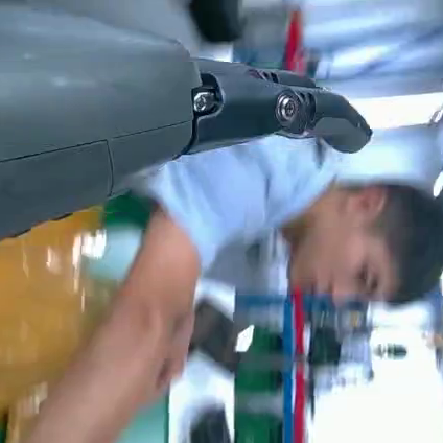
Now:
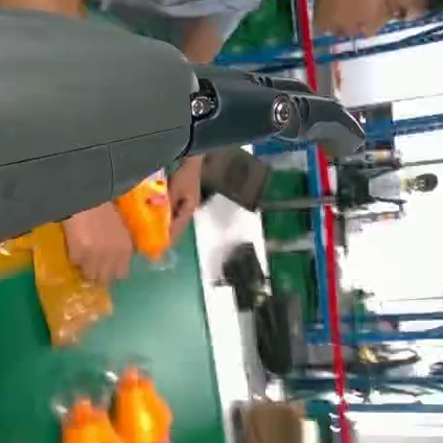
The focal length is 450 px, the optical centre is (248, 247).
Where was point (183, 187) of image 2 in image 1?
[167, 346]
